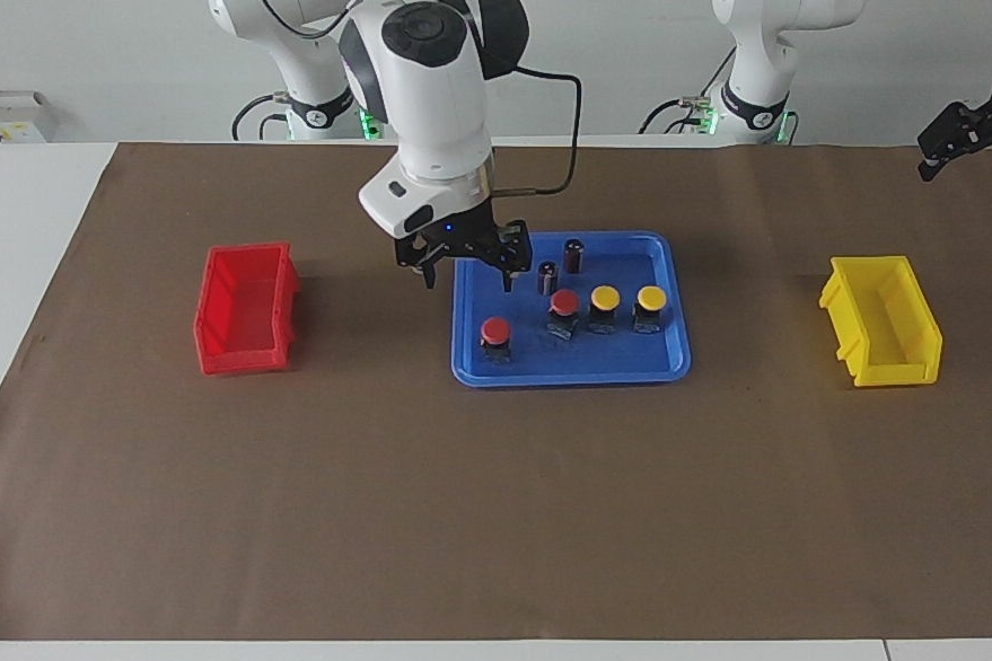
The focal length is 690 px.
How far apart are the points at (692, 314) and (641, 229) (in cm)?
16.4
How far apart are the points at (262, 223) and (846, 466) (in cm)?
94.2
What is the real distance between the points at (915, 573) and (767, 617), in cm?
19.4
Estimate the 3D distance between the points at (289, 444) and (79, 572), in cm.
26.5
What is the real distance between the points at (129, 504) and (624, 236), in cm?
77.3
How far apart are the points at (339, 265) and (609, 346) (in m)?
0.439
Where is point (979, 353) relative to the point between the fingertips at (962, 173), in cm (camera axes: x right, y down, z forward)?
17.3, 22.6, 24.2
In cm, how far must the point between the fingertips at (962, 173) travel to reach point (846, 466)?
39.2
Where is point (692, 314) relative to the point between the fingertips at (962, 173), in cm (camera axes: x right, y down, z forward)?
-24.1, 17.0, 26.0
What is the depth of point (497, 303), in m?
1.044
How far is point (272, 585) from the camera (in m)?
0.809
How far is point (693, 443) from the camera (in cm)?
92.2
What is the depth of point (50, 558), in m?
0.823
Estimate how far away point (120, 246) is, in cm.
109.0
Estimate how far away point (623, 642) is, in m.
0.783
